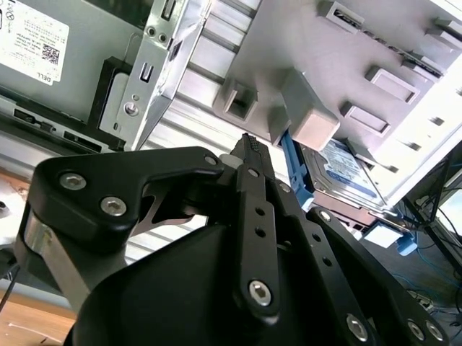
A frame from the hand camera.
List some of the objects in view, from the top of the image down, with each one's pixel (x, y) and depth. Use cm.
- silver metal computer case: [97, 76]; 18.5 cm
- hard drive: [333, 171]; 27.0 cm
- blue cable: [430, 293]; 177.2 cm

